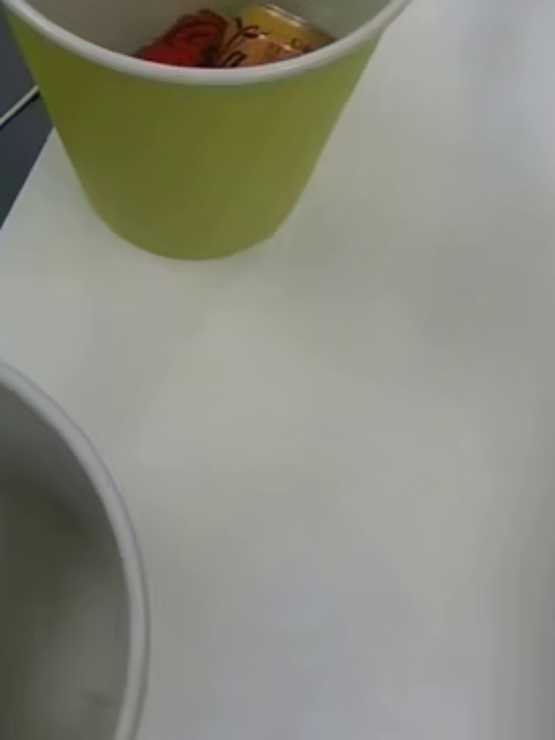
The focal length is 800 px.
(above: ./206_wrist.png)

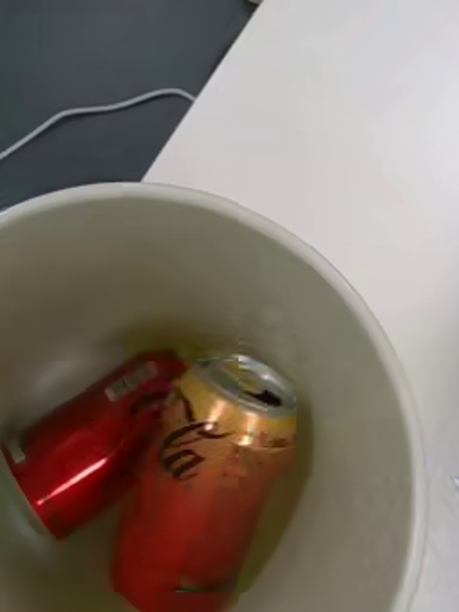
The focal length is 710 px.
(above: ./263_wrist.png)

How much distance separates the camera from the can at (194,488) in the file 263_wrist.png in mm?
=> 342
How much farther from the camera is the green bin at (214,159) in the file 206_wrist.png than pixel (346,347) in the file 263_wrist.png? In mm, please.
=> 86
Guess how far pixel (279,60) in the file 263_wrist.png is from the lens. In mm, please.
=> 568
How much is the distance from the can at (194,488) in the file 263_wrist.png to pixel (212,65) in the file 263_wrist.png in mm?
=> 1220
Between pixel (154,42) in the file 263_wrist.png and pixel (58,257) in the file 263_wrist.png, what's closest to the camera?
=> pixel (58,257) in the file 263_wrist.png
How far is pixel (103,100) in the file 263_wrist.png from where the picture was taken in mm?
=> 1365
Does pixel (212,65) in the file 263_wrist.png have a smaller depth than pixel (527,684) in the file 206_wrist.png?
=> Nope
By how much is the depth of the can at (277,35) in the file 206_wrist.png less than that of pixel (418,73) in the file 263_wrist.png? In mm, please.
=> 87
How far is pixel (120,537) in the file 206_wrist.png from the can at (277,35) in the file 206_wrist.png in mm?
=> 360
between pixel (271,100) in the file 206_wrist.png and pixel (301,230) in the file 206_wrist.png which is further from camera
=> pixel (301,230) in the file 206_wrist.png
